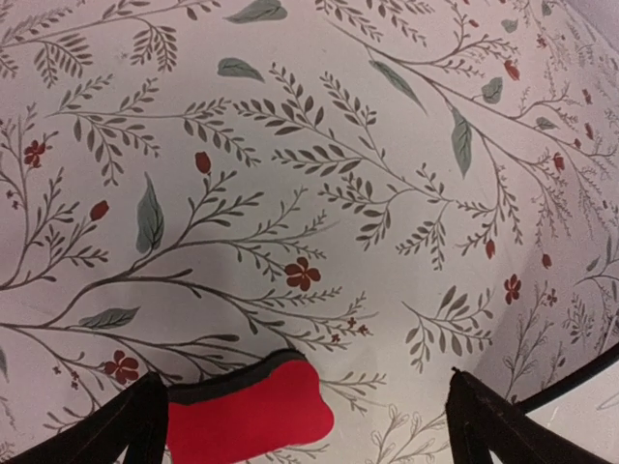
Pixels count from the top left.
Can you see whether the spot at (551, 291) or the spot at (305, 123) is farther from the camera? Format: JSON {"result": "spot at (551, 291)"}
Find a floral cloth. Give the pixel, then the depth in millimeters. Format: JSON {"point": [338, 145], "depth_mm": 148}
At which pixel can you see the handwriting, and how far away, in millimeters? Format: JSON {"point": null, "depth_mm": null}
